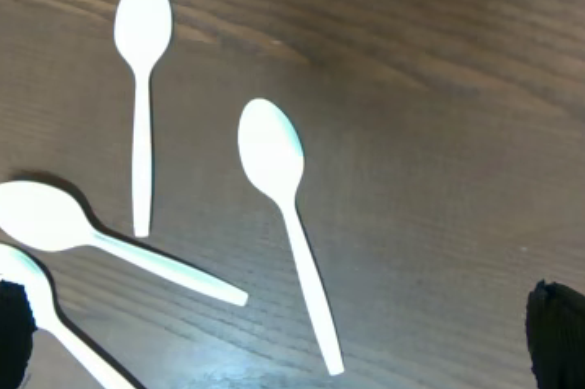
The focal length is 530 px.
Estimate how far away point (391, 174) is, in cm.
32.1
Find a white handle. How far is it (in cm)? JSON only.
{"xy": [310, 280], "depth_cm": 31.5}
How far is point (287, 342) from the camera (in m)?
0.311
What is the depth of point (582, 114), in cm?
31.9
